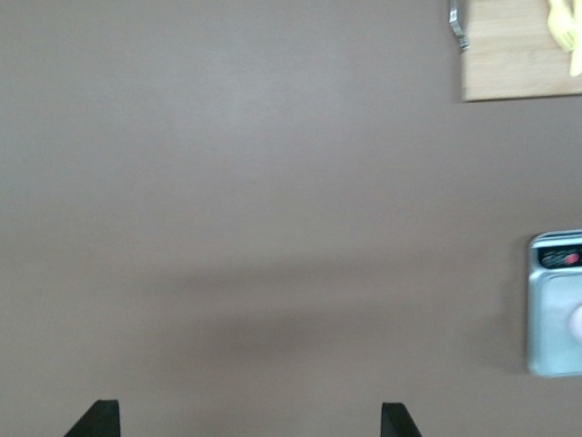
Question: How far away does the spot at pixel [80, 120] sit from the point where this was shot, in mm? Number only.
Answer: 564

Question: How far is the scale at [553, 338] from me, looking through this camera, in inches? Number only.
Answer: 23.2

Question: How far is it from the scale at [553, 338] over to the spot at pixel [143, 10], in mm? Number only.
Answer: 678

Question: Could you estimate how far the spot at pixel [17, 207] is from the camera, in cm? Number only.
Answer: 57.2

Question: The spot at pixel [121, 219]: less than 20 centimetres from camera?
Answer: Nope

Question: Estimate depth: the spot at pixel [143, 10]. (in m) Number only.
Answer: 0.554

